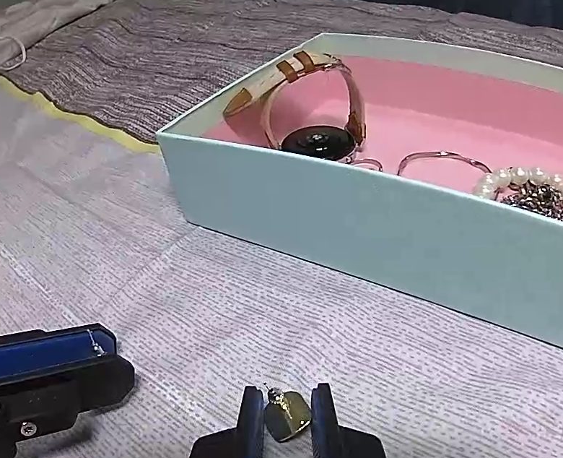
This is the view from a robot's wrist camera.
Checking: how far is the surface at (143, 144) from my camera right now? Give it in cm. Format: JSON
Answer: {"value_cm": 28.3}
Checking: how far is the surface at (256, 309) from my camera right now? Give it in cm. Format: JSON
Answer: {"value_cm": 16.1}
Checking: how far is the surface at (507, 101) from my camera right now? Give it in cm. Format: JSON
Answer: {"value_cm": 22.5}
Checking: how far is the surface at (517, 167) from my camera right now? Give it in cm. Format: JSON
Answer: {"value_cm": 19.1}
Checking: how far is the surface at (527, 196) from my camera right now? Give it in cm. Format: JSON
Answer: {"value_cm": 17.9}
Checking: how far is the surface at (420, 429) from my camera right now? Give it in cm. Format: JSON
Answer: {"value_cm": 11.4}
